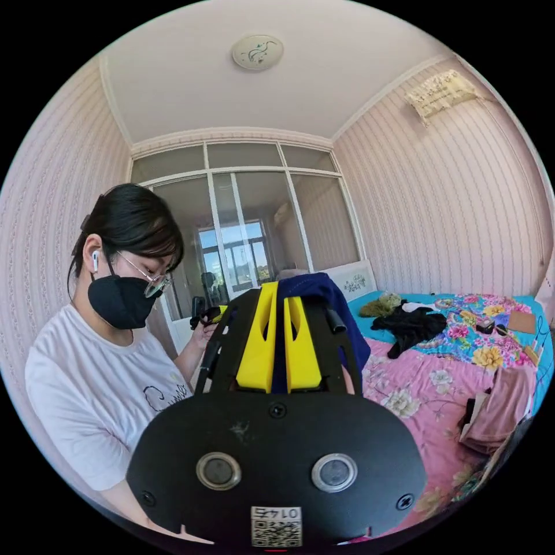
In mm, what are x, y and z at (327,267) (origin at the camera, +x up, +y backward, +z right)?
(211, -1957, 607)

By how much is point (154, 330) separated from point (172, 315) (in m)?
0.29

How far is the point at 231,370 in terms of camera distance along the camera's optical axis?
0.06 metres

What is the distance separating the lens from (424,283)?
140.0cm

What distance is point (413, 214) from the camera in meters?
1.31

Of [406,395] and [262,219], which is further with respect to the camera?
[262,219]

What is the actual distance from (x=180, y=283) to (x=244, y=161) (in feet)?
4.81

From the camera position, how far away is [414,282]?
1.51 metres

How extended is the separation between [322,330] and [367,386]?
0.82 metres

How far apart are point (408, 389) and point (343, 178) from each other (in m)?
2.52

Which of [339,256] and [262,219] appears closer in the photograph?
[262,219]

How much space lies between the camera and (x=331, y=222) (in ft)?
6.57

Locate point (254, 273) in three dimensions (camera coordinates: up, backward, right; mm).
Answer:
(119, -1621, -243)

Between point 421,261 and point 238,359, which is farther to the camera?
point 421,261

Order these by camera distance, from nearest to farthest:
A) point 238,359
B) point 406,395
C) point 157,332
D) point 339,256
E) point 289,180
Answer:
1. point 238,359
2. point 406,395
3. point 157,332
4. point 289,180
5. point 339,256

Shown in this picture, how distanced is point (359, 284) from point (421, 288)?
79.3 centimetres

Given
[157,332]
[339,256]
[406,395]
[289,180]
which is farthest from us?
[339,256]

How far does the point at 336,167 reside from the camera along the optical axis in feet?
6.36

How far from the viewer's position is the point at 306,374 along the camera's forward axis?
0.06 metres

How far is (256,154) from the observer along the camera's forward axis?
1516mm

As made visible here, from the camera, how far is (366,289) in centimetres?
197.0

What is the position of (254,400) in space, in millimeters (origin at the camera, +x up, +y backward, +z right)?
(-39, -47, -8)

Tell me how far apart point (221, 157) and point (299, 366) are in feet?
6.62
